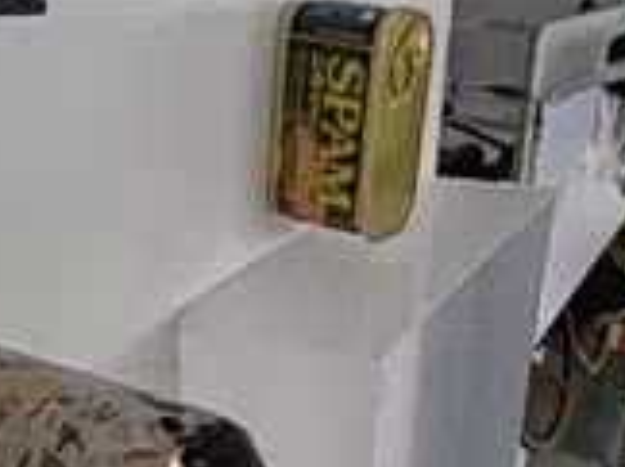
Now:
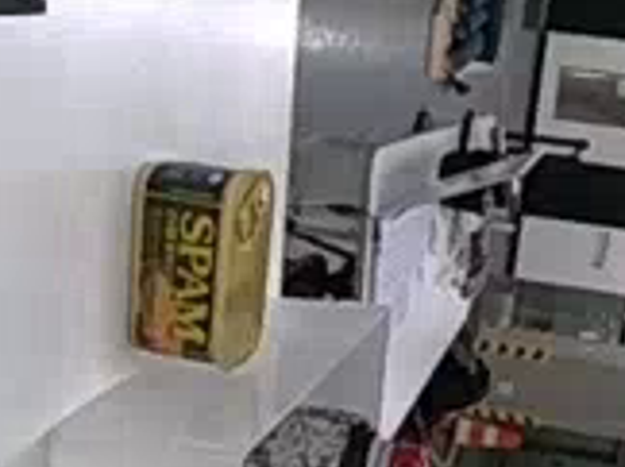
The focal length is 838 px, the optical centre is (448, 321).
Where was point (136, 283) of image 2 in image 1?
[278, 140]
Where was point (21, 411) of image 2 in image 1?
[146, 277]
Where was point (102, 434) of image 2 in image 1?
[234, 309]
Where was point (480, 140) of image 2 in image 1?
out of view
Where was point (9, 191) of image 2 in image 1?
[127, 15]
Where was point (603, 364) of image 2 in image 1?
out of view
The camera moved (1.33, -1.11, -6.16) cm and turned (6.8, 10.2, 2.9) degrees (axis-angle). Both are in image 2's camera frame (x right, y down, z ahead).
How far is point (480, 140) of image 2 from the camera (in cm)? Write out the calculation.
Match in image 1: out of view, so can't triangulate
Estimated depth ≈ 175.3 cm
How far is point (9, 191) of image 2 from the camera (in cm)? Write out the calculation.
Match in image 1: (127, 15)
Lens distortion: small
Corrected for the turn = (127, 15) rotated by (-6.8, -10.2, -2.9) degrees = (-57, 123)
Disparity in y = 123 - 191 = -68 px
Pixels from centre = 123 - 321 = -198 px
Depth = (focal length · move down - pixels from centre · move ahead) / disparity = (838 · (-1.11) - (-198) · (-6.16)) / (-68) = (-930.18 - 1219.68) / (-68) = -2149.86 / (-68) = 31.6 cm
